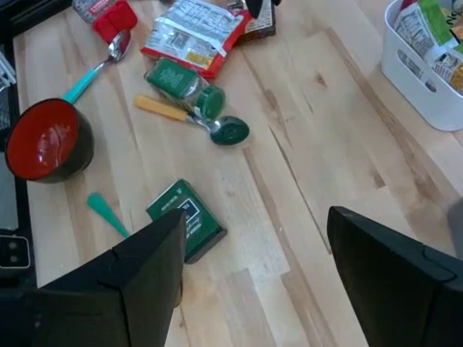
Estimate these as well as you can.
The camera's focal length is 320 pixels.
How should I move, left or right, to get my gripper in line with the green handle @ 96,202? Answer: I'm going with left.
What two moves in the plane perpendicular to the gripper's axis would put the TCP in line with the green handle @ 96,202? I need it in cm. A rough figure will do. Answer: Move the gripper 19 centimetres left and 13 centimetres down.
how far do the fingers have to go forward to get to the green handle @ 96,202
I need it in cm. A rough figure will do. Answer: Approximately 28 centimetres.
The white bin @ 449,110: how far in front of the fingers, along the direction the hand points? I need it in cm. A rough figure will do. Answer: The white bin @ 449,110 is 21 centimetres ahead.
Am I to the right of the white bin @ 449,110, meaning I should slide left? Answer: no
